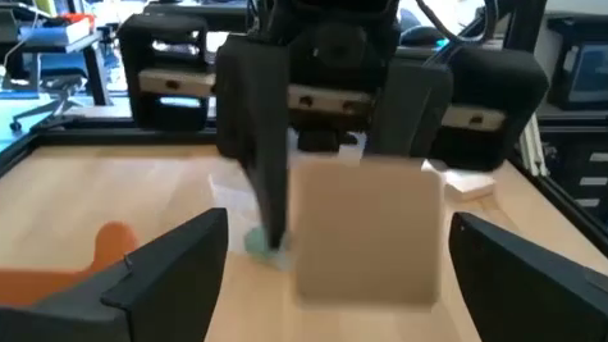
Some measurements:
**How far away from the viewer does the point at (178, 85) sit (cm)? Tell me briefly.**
19.5 centimetres or so.

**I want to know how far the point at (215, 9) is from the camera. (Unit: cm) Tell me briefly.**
It's roughly 102.4 centimetres from the lens.

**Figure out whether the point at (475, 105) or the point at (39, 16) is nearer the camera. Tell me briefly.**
That's the point at (475, 105).

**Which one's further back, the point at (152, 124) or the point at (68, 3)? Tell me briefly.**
The point at (68, 3) is further away.

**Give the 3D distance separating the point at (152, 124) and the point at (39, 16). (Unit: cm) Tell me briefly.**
roughly 202.2 centimetres

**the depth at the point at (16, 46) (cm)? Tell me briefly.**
It's roughly 173.2 centimetres from the lens.

